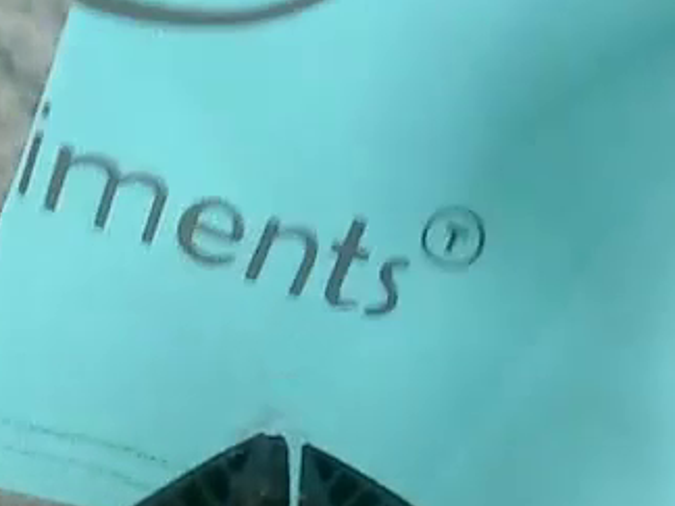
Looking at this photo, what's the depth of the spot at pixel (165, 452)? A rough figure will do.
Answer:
0.19 m
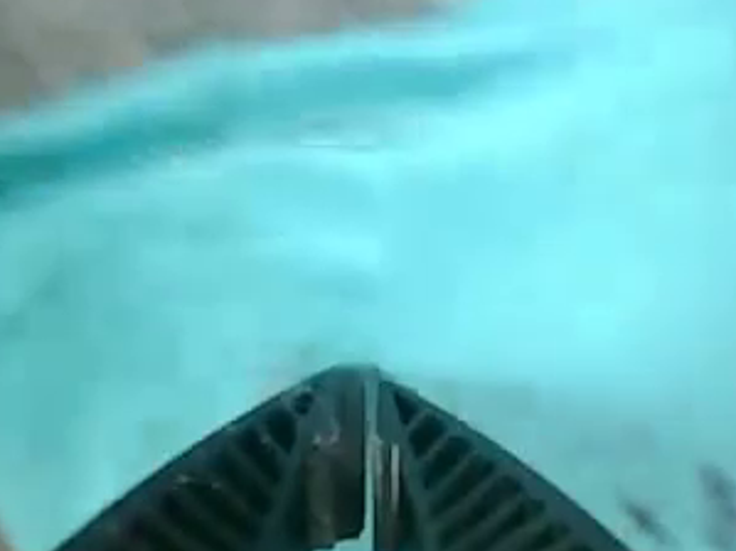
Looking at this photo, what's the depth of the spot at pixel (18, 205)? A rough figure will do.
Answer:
0.14 m
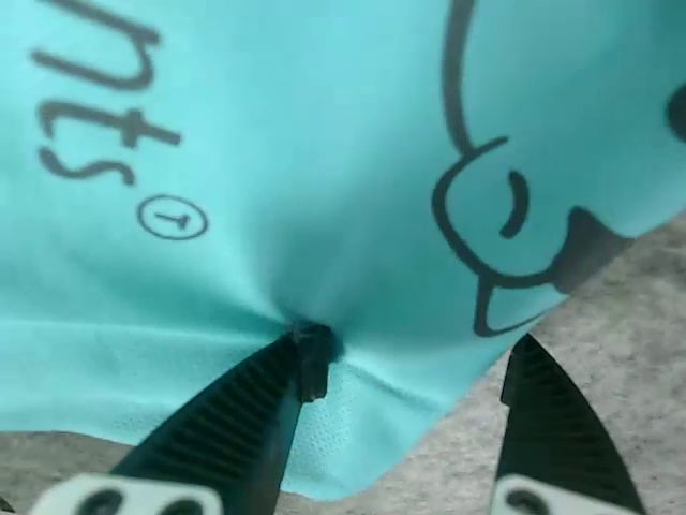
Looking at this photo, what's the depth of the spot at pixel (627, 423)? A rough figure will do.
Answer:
0.15 m
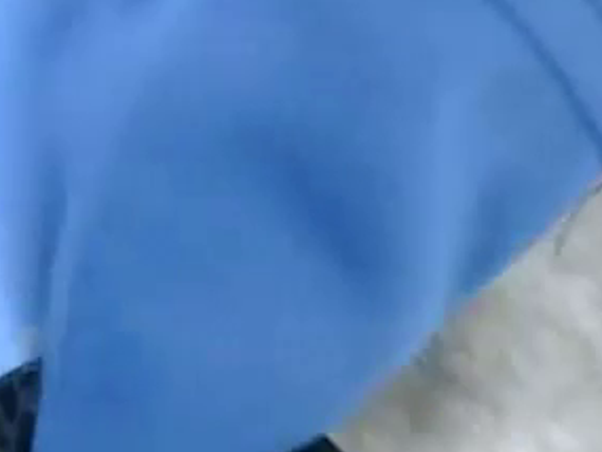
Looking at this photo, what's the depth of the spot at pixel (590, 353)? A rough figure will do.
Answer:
0.18 m
